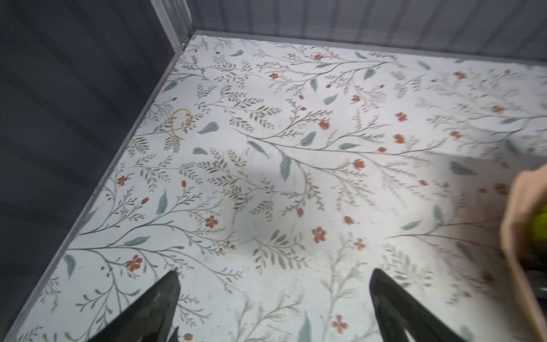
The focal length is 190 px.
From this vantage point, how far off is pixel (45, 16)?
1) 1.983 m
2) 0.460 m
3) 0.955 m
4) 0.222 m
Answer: 4
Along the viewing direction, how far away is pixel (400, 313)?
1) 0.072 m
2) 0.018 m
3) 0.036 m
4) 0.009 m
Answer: 1
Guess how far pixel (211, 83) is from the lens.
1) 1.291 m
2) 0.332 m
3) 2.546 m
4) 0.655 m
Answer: 2
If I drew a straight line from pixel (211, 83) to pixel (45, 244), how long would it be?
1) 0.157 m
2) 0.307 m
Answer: 2
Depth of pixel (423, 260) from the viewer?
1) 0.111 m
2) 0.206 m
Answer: 2
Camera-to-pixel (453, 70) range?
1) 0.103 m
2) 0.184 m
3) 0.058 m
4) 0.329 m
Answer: 4
